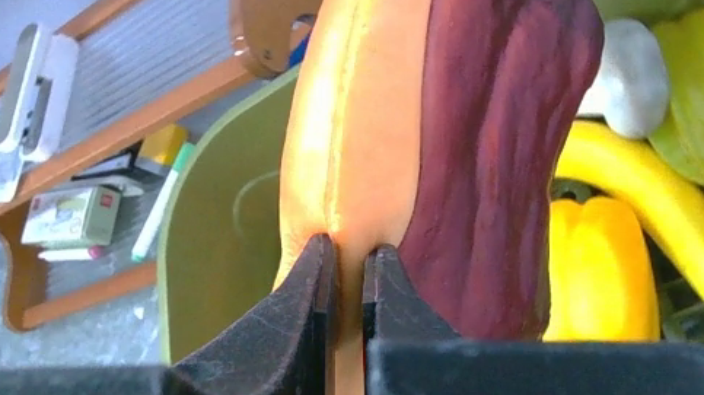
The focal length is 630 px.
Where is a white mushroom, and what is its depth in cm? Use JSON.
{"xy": [627, 95], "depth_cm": 32.0}
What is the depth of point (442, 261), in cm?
14.7
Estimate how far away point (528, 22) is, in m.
0.155
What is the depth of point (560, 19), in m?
0.161
